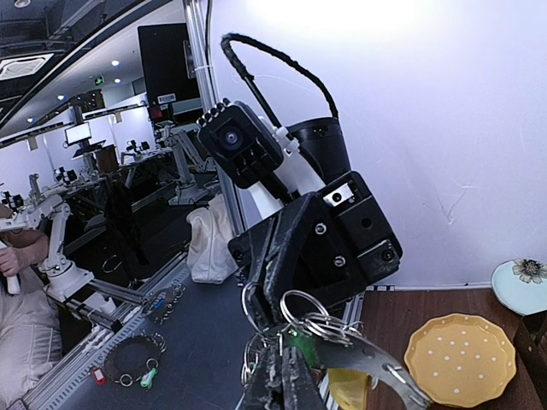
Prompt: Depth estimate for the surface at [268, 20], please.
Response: That's 20.6 in.

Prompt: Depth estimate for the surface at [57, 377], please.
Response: That's 17.0 in.

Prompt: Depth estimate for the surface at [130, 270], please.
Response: That's 83.5 in.

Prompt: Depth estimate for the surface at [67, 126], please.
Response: That's 105.7 in.

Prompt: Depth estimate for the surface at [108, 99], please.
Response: That's 154.8 in.

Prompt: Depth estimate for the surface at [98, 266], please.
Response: That's 85.7 in.

